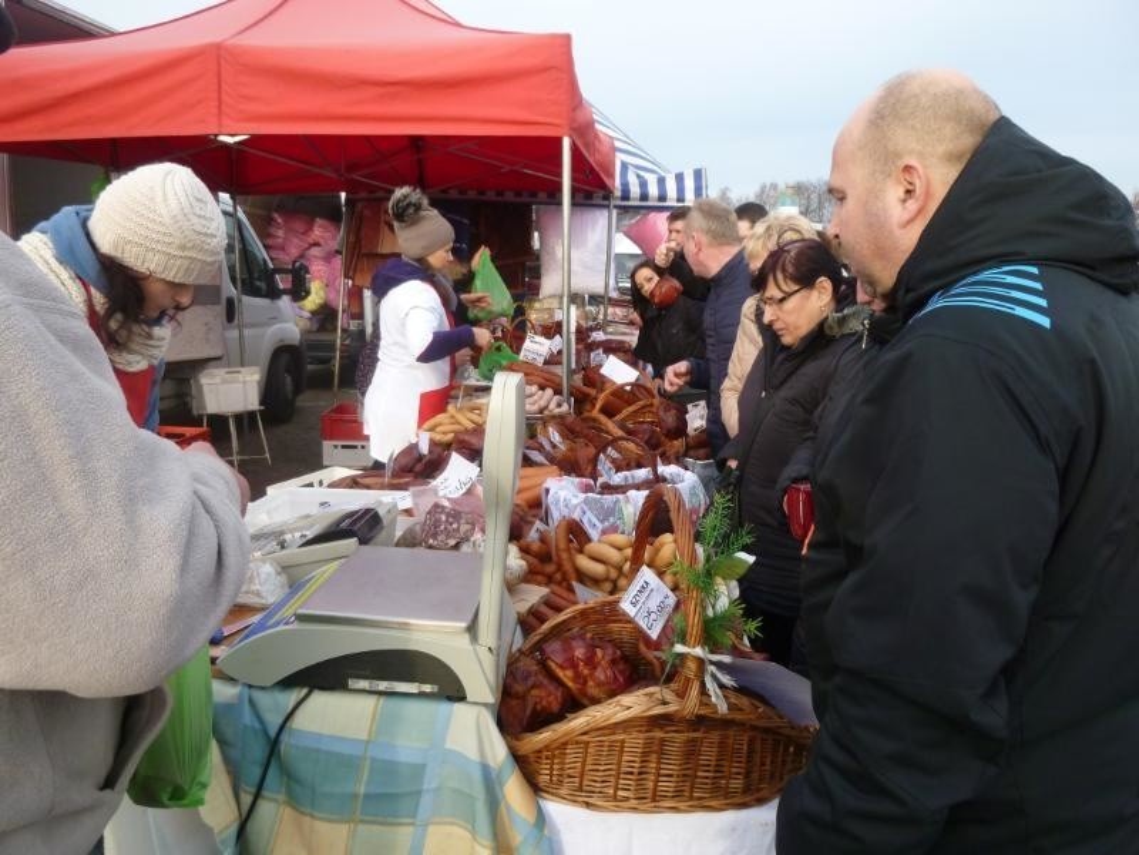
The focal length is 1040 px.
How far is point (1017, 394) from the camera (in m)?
1.056
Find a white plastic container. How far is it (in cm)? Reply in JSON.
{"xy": [313, 503], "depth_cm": 223.0}
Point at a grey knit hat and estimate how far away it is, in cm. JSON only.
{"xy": [161, 225], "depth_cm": 191.4}
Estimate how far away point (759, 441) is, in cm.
255.2
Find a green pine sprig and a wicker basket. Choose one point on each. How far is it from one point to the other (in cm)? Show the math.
Green pine sprig: pixel (708, 574), depth ≈ 145.6 cm
Wicker basket: pixel (658, 720), depth ≈ 139.2 cm
Difference across the image ≈ 20.0 cm
Depth difference = 145.6 - 139.2 = 6.4 cm
Distance = √(difference across the image² + depth difference²) = √(20.0² + 6.4²) = 21.0 cm
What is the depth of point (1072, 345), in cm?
108.2
